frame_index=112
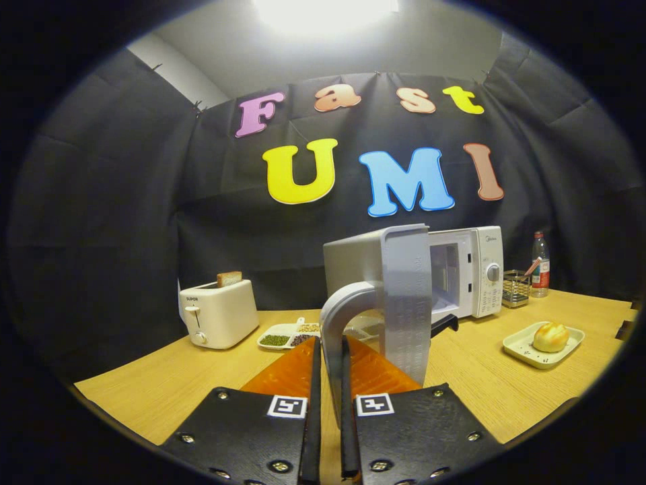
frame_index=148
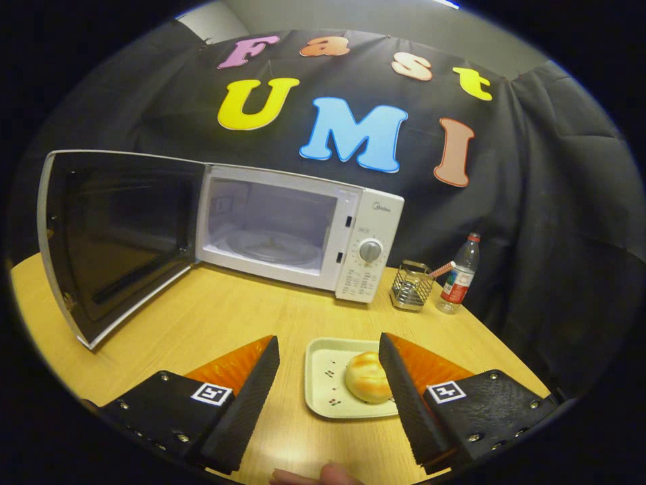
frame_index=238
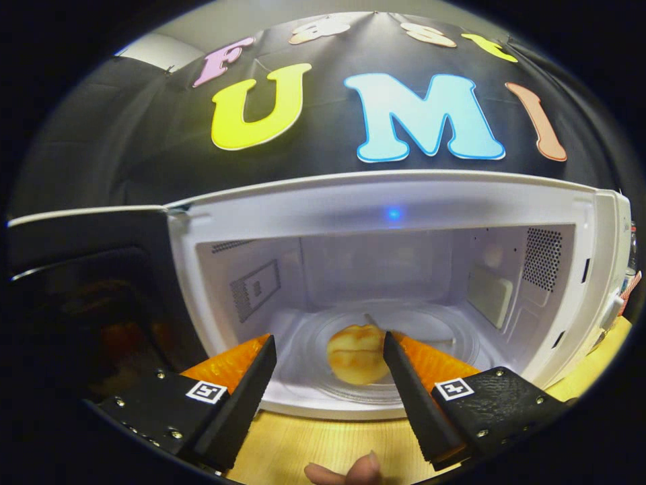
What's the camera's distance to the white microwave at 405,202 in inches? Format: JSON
{"answer_in": 3.6}

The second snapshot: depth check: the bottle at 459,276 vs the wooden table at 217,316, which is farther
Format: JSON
{"answer": "bottle"}

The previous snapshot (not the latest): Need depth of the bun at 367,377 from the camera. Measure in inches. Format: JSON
{"answer_in": 7.0}

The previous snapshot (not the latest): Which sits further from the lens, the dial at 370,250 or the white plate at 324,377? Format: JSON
{"answer": "dial"}

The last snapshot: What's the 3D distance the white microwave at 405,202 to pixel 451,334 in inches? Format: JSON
{"answer_in": 9.5}

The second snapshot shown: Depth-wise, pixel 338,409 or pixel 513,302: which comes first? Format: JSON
{"answer": "pixel 338,409"}

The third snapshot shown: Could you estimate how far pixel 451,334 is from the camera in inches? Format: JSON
{"answer_in": 8.8}

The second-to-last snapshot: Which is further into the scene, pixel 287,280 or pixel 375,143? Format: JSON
{"answer": "pixel 375,143"}

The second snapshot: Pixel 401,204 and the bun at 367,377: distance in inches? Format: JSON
{"answer_in": 12.0}

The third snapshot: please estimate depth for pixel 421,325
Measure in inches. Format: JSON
{"answer_in": 10.3}

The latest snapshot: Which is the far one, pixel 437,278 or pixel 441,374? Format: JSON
{"answer": "pixel 437,278"}

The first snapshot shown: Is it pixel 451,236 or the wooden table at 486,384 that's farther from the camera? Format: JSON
{"answer": "pixel 451,236"}

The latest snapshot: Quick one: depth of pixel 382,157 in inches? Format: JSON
{"answer_in": 15.7}

